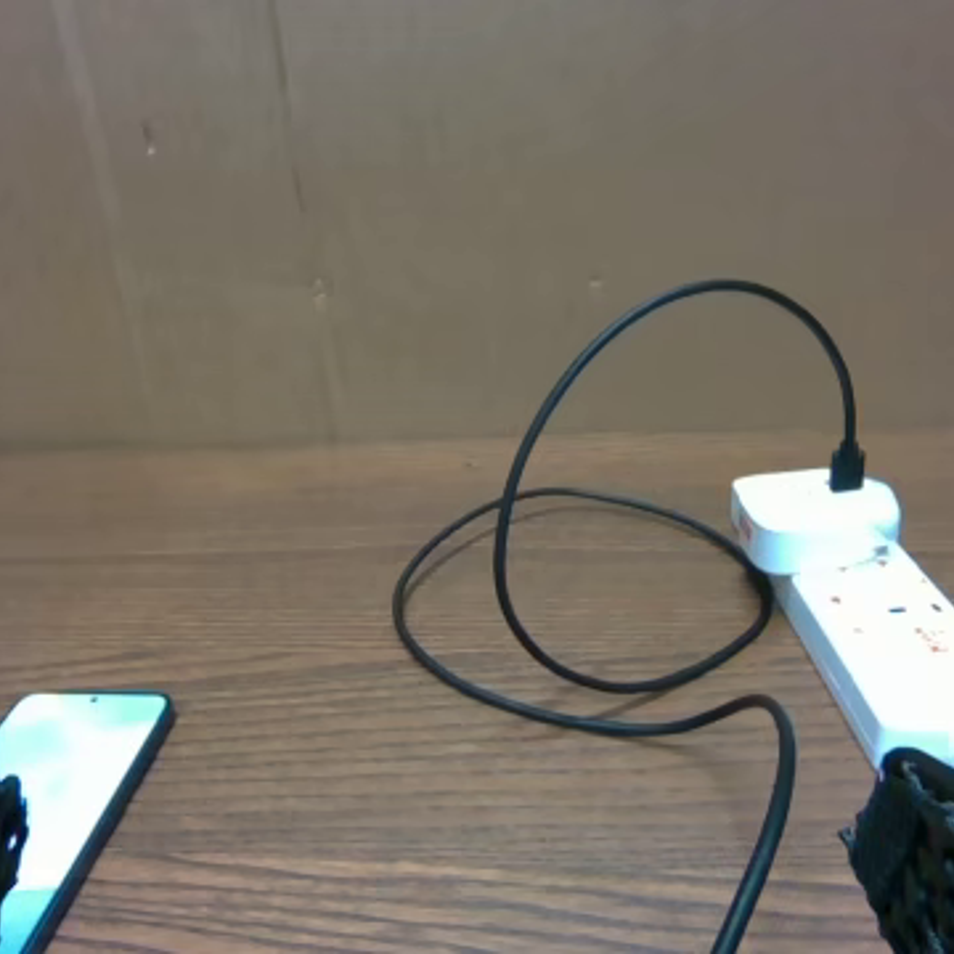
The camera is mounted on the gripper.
- range to the phone from gripper tips: 0.318 m.
